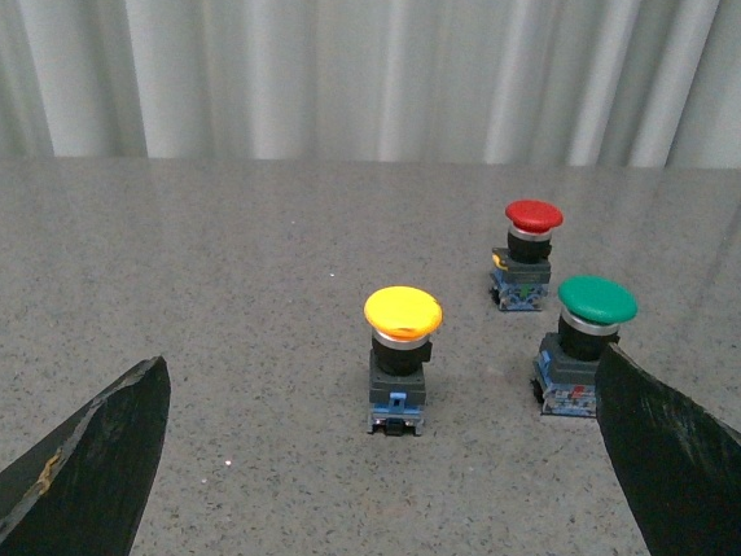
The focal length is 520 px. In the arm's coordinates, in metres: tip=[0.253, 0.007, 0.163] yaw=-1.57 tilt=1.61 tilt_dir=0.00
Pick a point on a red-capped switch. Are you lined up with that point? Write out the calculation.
Red-capped switch: pixel (526, 254)
Going straight down, the gripper lands: below the picture
Error right in the picture ≈ 0.135 m
Error up in the picture ≈ 0.242 m
Picture right, in the arm's axes = (cos(yaw), sin(yaw)) = (cos(-1.57), sin(-1.57)) = (0.001, -1.000)
Picture up, in the arm's axes = (-sin(yaw), cos(yaw)) = (1.000, 0.001)
Move = error right × picture right + error up × picture up = 0.135 × (0.001, -1.000) + 0.242 × (1.000, 0.001) = (0.242, -0.135) m
New position = tip + move = (0.253, 0.007) + (0.242, -0.135) = (0.495, -0.128) m
Length of the move = √(0.242² + (-0.135)²) = 0.277 m
Lined up (within 0.02 m)? 0.277 ≥ 0.02, so no
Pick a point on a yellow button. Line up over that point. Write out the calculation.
Yellow button: pixel (403, 355)
Going straight down, the gripper lands: below the picture
Error right in the picture ≈ 0.032 m
Error up in the picture ≈ 0.127 m
Picture right, in the arm's axes = (cos(yaw), sin(yaw)) = (cos(-1.57), sin(-1.57)) = (0.001, -1.000)
Picture up, in the arm's axes = (-sin(yaw), cos(yaw)) = (1.000, 0.001)
Move = error right × picture right + error up × picture up = 0.032 × (0.001, -1.000) + 0.127 × (1.000, 0.001) = (0.127, -0.032) m
New position = tip + move = (0.253, 0.007) + (0.127, -0.032) = (0.380, -0.025) m
Length of the move = √(0.127² + (-0.032)²) = 0.131 m
Lined up before moving (within 0.02 m)? 0.131 ≥ 0.02, so no
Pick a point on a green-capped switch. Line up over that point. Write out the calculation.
Green-capped switch: pixel (583, 345)
Going straight down, the gripper lands: below the picture
Error right in the picture ≈ 0.130 m
Error up in the picture ≈ 0.139 m
Picture right, in the arm's axes = (cos(yaw), sin(yaw)) = (cos(-1.57), sin(-1.57)) = (0.001, -1.000)
Picture up, in the arm's axes = (-sin(yaw), cos(yaw)) = (1.000, 0.001)
Move = error right × picture right + error up × picture up = 0.130 × (0.001, -1.000) + 0.139 × (1.000, 0.001) = (0.139, -0.130) m
New position = tip + move = (0.253, 0.007) + (0.139, -0.130) = (0.392, -0.123) m
Length of the move = √(0.139² + (-0.130)²) = 0.190 m
Lined up before moving (within 0.02 m)? 0.190 ≥ 0.02, so no
